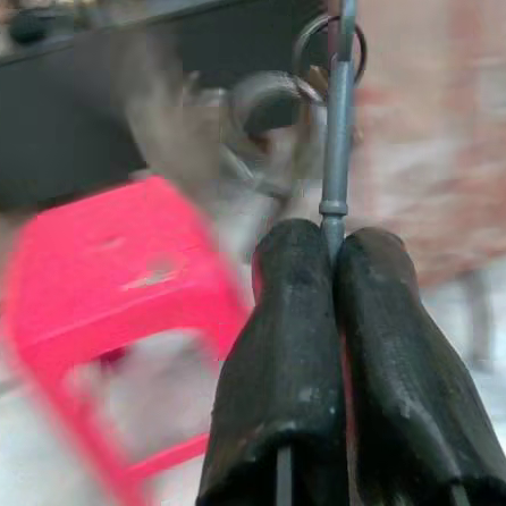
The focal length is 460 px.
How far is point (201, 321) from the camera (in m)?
0.63
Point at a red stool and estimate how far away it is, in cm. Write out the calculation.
Pixel: (114, 268)
Edges: (42, 397), (222, 261)
Span in the image = √((222 − 42)² + (397 − 261)²) = 226 px
True span ≈ 29.7 cm
Distance = focal length × true span / span in the image = 460 × 29.7 / 226 = 60.5 cm
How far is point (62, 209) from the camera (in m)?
0.78
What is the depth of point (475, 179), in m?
0.68
